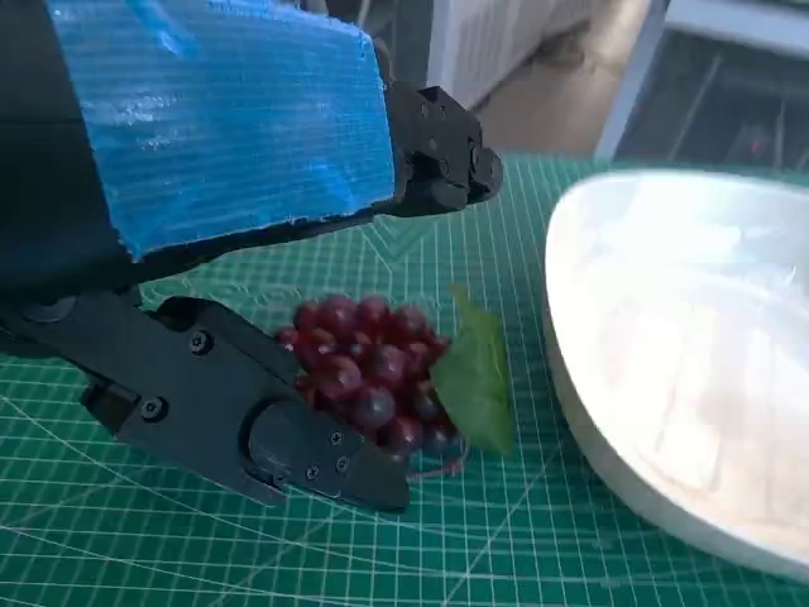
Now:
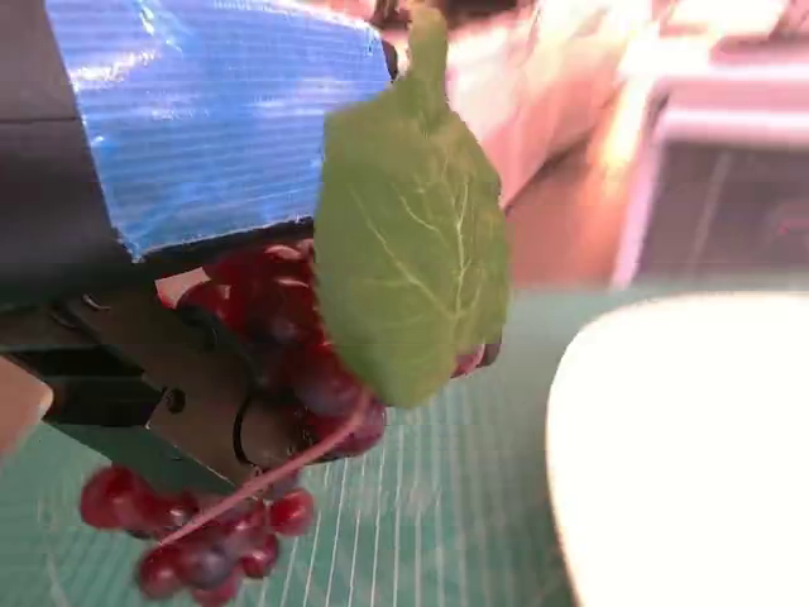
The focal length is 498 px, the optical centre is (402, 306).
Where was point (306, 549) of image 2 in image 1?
hidden
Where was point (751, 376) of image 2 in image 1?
[707, 234]
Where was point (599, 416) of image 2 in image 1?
[581, 249]
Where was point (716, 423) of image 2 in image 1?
[671, 268]
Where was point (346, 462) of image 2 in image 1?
[360, 268]
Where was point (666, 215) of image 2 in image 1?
[649, 113]
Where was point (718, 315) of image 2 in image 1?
[694, 177]
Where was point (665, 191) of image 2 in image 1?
[653, 87]
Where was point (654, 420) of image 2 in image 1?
[622, 260]
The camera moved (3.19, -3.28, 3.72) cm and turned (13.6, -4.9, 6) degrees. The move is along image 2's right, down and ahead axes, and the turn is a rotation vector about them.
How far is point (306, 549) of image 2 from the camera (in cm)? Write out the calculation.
Match in image 1: hidden, so can't triangulate
Estimated depth ~ 22.7 cm
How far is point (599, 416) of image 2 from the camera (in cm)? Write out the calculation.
Match in image 1: (581, 249)
Lens distortion: small
With the camera's turn undone = (581, 249) rotated by (-13.6, 4.9, -6) degrees = (629, 346)
Shift in y = 346 - 416 = -70 px
Pixels from centre = 346 - 306 = 40 px
Depth = (focal length * move down - pixels from centre * move ahead) / shift = (498 * (-3.28) - 40 * 3.72) / (-70) = (-1633.44 - 148.8) / (-70) = -1782.24 / (-70) = 25.5 cm
